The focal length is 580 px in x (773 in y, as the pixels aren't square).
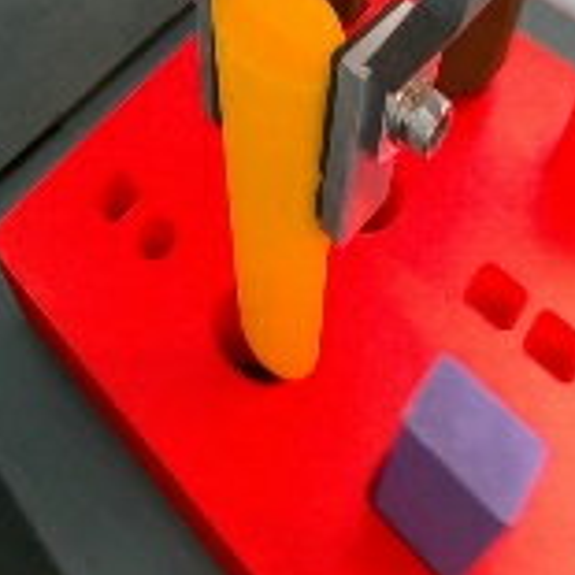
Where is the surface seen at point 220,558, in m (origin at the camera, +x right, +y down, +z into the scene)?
(-0.025, 0.077, 0.221)

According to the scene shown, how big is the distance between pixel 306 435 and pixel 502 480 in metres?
0.073

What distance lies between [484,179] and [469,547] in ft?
0.429

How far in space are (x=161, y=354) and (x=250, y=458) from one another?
4.5 cm

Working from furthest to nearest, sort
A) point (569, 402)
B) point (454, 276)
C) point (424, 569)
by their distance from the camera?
point (454, 276)
point (569, 402)
point (424, 569)

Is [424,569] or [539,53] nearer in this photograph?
[424,569]

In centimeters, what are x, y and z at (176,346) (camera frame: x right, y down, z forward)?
(-4.2, 1.7, 21.7)

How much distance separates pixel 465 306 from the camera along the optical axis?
22.6 centimetres

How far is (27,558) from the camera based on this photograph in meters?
0.218

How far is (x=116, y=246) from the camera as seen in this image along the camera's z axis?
23.5 centimetres

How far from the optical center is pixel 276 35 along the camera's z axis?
0.121 metres

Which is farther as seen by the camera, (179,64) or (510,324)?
(179,64)

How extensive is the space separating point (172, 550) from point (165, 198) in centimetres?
10.9

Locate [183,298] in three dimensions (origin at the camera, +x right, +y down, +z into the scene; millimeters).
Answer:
(-41, 3, 225)

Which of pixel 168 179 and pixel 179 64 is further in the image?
pixel 179 64

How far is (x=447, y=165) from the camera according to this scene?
255 millimetres

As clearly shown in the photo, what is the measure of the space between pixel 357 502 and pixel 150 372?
0.081 m

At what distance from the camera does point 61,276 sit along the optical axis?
228mm

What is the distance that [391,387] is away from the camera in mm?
212

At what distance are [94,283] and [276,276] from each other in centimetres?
10.1

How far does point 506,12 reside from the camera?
0.235m

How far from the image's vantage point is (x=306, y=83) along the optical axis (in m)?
0.116

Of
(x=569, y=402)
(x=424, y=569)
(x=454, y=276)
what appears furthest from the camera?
(x=454, y=276)
